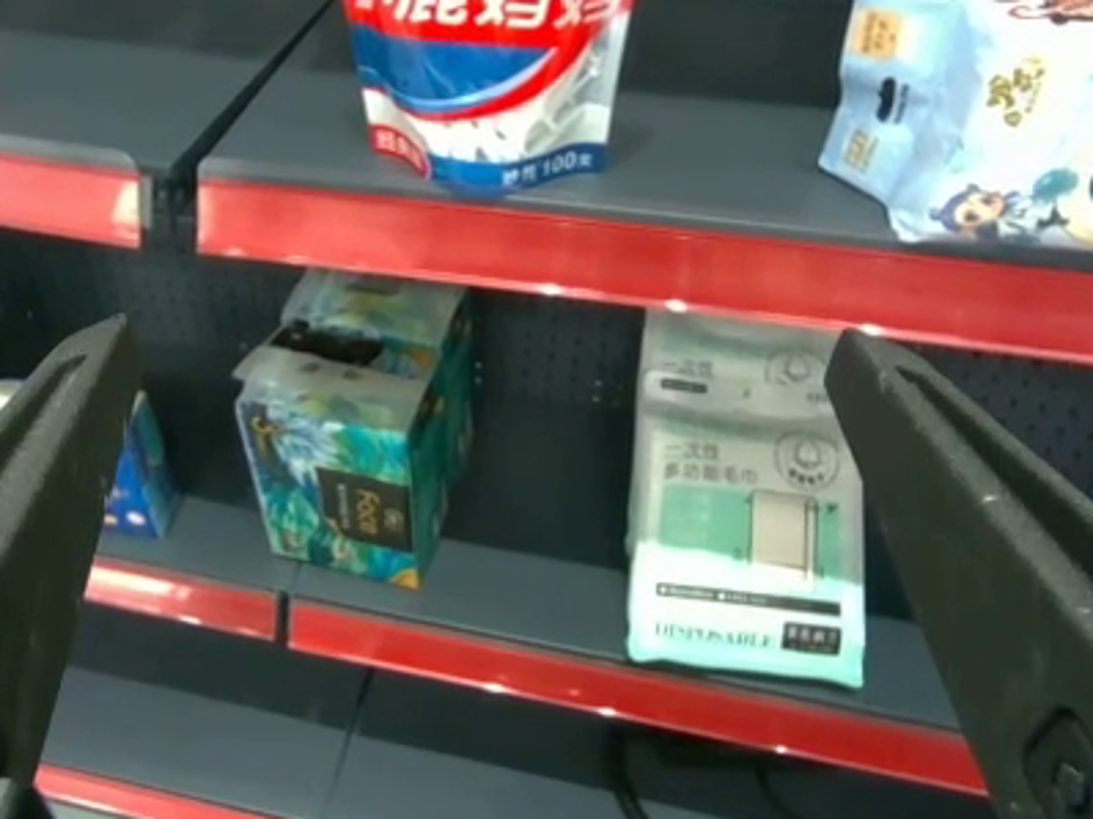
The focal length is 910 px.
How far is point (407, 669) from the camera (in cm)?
69.5
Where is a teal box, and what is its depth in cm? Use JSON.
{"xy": [355, 424], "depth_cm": 60.8}
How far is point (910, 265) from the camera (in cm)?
41.3
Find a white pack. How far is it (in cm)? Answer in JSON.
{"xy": [748, 534], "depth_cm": 67.7}
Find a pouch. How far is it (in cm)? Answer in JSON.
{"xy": [490, 26], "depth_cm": 40.4}
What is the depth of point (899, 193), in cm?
42.3
